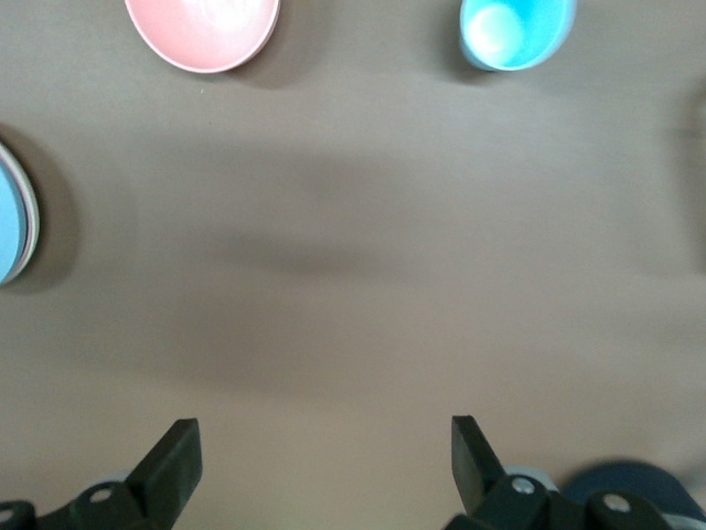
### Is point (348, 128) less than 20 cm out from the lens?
No

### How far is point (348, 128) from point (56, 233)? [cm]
I get 36.1 cm.

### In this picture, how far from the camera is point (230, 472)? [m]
0.569 m or so.

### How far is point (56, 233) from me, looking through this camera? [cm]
Depth: 49.2 cm.

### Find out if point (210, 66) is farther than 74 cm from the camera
No

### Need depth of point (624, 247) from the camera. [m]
Maybe 0.429 m.

